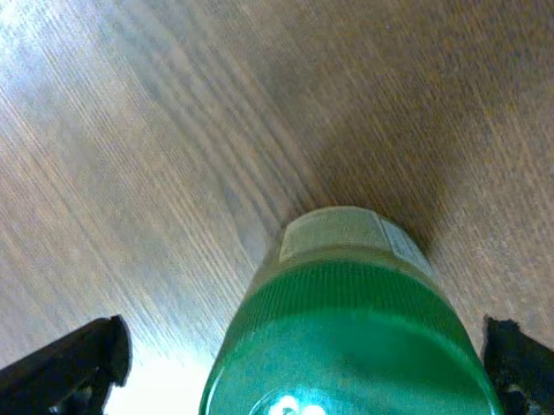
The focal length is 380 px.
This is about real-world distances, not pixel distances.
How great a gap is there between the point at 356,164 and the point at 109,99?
104mm

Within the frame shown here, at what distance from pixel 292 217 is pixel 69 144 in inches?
3.95

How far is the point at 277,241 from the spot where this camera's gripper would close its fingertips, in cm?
5.9

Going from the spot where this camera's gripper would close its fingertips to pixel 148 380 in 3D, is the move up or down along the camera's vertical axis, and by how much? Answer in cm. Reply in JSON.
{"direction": "down", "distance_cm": 5.2}

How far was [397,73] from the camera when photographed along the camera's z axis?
0.448 feet

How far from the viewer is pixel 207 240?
16.5cm

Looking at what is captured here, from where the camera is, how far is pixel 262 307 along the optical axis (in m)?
0.088

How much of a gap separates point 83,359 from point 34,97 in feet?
0.413

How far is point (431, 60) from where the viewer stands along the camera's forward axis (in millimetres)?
134

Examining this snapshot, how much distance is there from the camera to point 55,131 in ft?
0.536

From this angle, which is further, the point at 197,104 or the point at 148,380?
the point at 148,380

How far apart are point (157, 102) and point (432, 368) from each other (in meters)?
0.135

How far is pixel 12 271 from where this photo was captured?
18.5 centimetres

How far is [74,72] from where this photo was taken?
0.156m

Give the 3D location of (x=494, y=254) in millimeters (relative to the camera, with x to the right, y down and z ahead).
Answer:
(88, 19, 147)

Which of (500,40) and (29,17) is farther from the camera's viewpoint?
(29,17)

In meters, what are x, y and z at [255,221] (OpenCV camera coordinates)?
(-0.009, 0.006, 0.159)

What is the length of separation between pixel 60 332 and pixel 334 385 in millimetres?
166

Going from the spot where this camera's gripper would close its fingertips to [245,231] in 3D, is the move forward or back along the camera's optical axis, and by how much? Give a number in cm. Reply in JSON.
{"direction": "forward", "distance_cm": 6.6}

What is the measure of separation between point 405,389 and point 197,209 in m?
0.112

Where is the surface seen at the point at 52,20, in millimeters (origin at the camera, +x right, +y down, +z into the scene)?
(-89, -75, 152)

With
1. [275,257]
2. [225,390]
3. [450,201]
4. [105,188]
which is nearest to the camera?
[225,390]

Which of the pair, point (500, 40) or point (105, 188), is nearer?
point (500, 40)

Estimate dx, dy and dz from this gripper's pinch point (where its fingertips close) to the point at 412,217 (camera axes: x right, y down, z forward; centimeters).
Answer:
(5.0, -3.1, 5.4)

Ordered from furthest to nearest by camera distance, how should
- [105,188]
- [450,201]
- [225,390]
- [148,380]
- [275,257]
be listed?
1. [148,380]
2. [105,188]
3. [450,201]
4. [275,257]
5. [225,390]

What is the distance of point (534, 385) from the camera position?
0.071 meters

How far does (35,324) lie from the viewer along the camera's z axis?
19.1 cm
